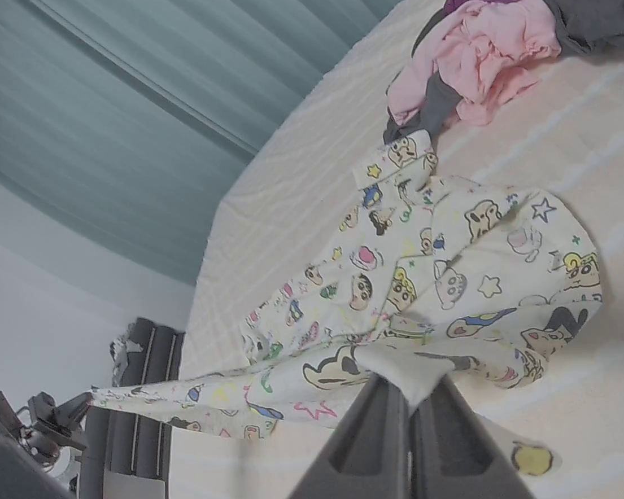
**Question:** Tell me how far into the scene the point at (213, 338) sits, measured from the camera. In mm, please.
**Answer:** 861 mm from the camera.

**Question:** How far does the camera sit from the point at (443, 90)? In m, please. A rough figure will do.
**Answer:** It's 0.33 m away.

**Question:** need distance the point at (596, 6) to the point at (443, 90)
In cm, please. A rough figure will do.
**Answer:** The distance is about 22 cm.

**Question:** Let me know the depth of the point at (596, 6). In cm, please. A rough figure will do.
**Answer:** About 14 cm.

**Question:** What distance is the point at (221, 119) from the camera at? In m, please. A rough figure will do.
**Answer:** 1.58 m from the camera.

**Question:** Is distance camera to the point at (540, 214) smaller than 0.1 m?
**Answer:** No

